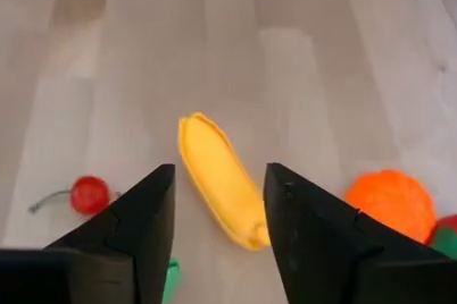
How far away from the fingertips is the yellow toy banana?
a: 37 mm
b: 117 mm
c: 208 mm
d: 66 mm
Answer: b
